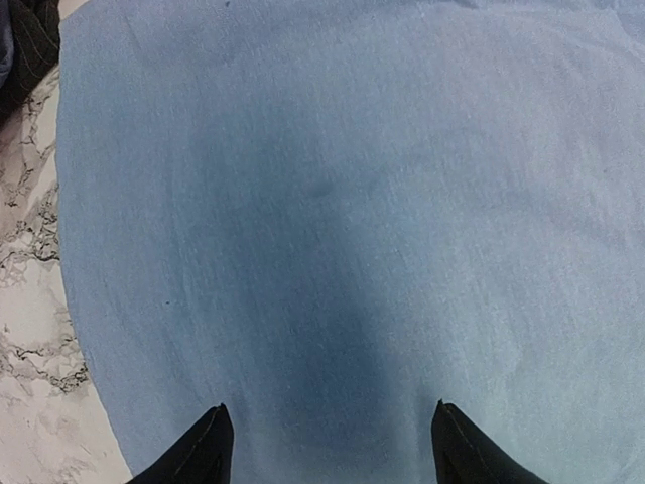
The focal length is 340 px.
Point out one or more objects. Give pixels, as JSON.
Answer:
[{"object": "dark garment", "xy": [25, 45]}]

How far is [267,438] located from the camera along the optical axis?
126mm

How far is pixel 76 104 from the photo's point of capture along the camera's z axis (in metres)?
0.143

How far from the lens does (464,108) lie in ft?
0.419

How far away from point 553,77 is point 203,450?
0.199 meters

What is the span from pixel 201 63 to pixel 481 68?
0.129 meters

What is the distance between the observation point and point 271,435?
126 millimetres

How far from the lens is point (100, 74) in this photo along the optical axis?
142 mm

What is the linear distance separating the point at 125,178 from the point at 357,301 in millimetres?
120

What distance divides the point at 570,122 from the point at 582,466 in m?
0.175

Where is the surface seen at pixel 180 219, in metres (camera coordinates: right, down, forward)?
(-0.064, -0.013, 0.137)

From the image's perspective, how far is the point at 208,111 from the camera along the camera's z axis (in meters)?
0.136

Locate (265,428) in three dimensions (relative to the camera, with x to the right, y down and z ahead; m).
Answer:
(-0.026, 0.074, 0.127)

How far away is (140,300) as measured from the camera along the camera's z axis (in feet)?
0.453

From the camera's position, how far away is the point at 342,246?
0.434 feet
